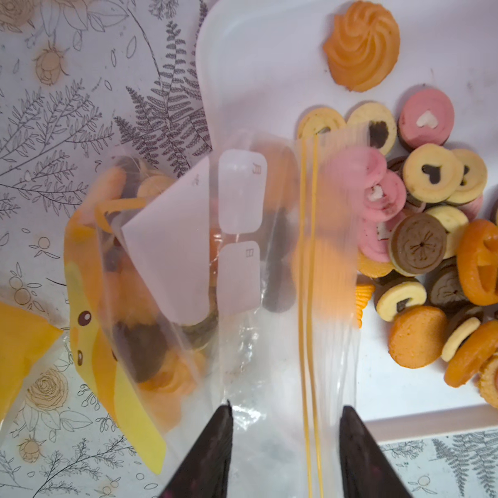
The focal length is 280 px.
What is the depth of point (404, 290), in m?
0.168
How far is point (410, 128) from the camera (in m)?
0.162
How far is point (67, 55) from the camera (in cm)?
17.5
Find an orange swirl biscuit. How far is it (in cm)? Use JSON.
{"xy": [362, 45], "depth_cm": 15.3}
